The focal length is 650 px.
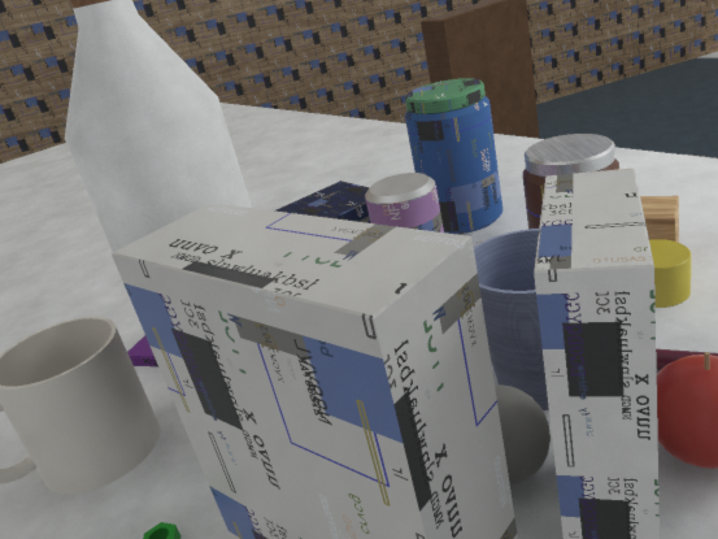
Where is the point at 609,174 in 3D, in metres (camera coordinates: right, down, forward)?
(0.115, -0.043, 0.295)

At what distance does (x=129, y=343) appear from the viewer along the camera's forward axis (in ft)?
2.108

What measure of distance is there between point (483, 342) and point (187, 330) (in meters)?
0.131

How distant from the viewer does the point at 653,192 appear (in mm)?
689

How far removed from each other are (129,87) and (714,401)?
0.345 metres

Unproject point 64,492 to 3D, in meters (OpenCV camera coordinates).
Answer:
(-0.203, 0.154, 0.465)

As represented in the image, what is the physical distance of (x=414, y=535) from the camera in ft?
0.830

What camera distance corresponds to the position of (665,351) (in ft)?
1.428

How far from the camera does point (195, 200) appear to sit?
0.369 metres

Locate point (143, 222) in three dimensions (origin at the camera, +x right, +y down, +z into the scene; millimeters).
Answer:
(-119, -26, 366)

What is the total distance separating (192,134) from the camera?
359 millimetres

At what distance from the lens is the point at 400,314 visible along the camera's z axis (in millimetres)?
216

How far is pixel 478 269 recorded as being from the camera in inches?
17.48

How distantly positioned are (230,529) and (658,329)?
0.330 m

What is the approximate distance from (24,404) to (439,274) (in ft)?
1.064

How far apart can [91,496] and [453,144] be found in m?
0.439

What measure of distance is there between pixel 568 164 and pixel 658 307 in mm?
138

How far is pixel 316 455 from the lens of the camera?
27.4 cm
